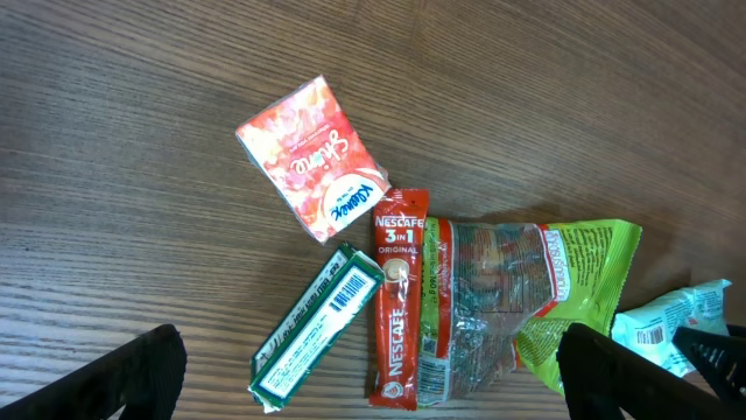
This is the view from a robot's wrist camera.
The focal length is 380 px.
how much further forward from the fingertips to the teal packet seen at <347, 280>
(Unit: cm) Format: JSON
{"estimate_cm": 10.1}
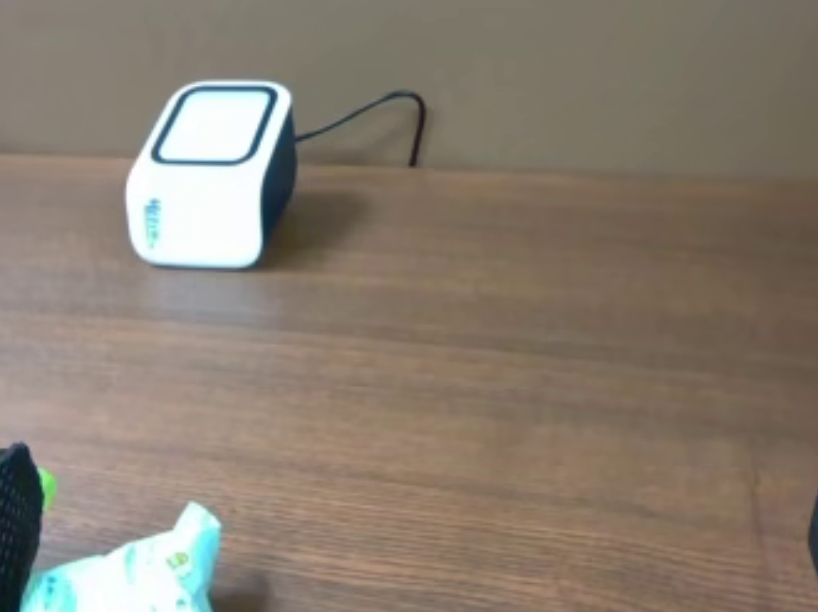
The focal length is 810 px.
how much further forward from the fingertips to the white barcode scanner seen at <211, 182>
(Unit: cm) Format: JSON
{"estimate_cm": 37.9}
